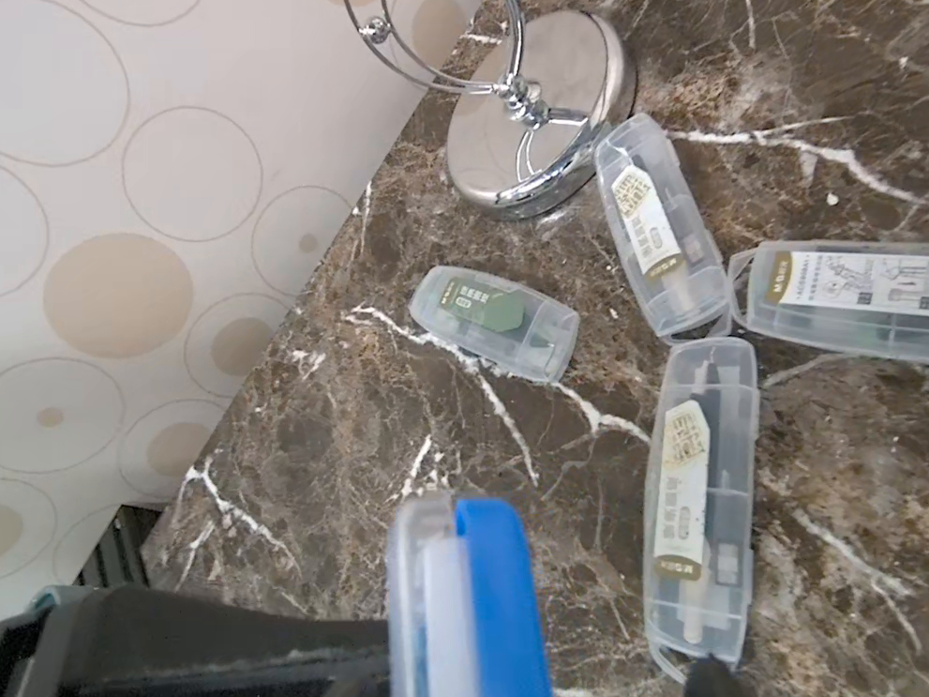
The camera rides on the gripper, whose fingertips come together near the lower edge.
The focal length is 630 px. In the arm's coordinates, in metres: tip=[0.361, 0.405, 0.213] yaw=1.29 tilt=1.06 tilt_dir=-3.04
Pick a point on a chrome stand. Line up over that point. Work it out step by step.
Chrome stand: at (554, 73)
Where the gripper would land: (533, 696)
Error right in the image ≈ -0.092 m (measured parallel to the ground, though from here the point appears right of the landing spot)
Error up in the image ≈ 0.339 m
Image right, in the arm's axes = (cos(yaw), sin(yaw)) = (cos(1.29), sin(1.29)) = (0.277, 0.961)
Image up, in the arm's axes = (-sin(yaw), cos(yaw)) = (-0.961, 0.277)
Move = error right × image right + error up × image up = -0.092 × (0.277, 0.961) + 0.339 × (-0.961, 0.277) = (-0.351, 0.005) m
Target = tip + move = (0.361, 0.405) + (-0.351, 0.005) = (0.010, 0.410) m
Distance to move = √((-0.351)² + 0.005²) = 0.351 m
Lined up before moving (within 0.02 m)? 0.351 ≥ 0.02, so no
